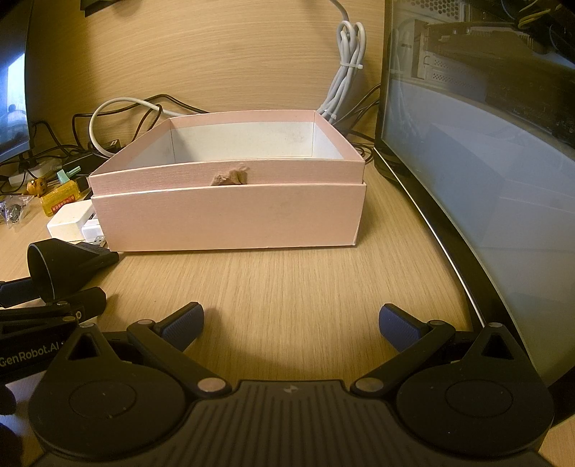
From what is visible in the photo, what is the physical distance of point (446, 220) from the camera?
0.578 feet

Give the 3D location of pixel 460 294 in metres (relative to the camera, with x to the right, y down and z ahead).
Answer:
(0.125, 0.037, 0.167)

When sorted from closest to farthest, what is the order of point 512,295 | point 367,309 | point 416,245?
point 512,295 < point 367,309 < point 416,245

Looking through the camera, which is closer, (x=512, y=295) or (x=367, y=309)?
(x=512, y=295)

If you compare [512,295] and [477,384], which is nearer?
[477,384]

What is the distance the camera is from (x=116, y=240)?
7.10 inches

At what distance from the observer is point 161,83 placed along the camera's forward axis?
0.343 m

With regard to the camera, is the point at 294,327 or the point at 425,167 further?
the point at 425,167

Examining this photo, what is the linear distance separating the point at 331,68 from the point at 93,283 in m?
0.403

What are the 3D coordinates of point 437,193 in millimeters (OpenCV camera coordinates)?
(119, -42, 193)

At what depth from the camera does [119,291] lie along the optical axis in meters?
0.167

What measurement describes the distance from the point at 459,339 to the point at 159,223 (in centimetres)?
18.7

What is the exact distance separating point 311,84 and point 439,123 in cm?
24.5

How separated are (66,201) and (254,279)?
306 mm

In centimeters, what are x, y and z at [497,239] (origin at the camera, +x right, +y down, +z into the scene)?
(11.8, -0.3, 12.1)

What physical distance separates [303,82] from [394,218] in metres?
0.261

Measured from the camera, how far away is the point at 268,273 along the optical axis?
184 millimetres

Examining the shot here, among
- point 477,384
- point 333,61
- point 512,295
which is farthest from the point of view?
point 333,61

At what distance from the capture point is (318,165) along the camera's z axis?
0.163m

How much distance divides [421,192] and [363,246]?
3.04 inches

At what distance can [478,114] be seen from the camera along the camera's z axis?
126mm

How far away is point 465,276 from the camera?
0.478 feet

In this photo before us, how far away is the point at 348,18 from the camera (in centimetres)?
25.8
